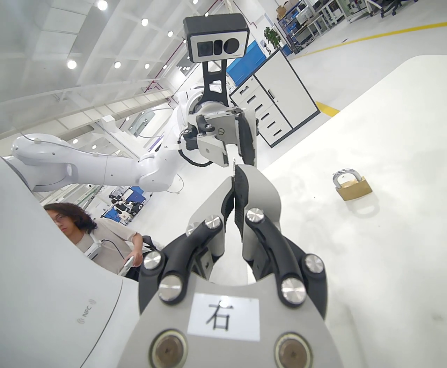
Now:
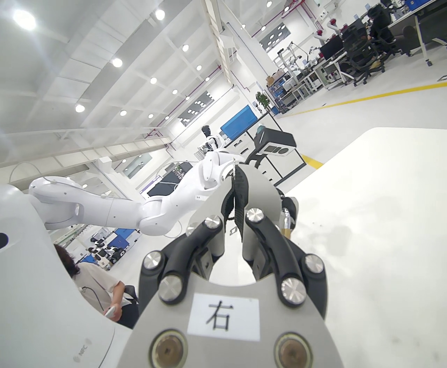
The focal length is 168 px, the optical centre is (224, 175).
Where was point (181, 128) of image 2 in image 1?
[181, 78]
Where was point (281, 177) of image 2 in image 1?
[291, 128]
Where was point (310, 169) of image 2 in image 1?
[324, 117]
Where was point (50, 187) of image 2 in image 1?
[36, 147]
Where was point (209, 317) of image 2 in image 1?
on the gripper
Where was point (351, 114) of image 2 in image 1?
[377, 51]
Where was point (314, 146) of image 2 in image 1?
[331, 91]
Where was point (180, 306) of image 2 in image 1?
on the gripper
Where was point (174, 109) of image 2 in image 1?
[171, 56]
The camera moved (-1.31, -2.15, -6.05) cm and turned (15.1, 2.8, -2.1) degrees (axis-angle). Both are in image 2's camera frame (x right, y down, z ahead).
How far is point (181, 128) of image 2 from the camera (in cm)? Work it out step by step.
Match in image 1: (181, 78)
Lens distortion: small
With the camera's turn undone = (181, 78) rotated by (-15.1, -2.8, 2.1) degrees = (180, 128)
Parallax in x = 180 − 181 = -1 px, too small to triangulate
Depth ≈ 629.5 cm
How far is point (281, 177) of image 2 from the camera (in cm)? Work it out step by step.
Match in image 1: (291, 128)
Lens distortion: small
With the camera's turn undone = (291, 128) rotated by (-15.1, -2.8, 2.1) degrees = (280, 176)
Parallax in x = 280 − 281 = -1 px, too small to triangulate
Depth ≈ 240.0 cm
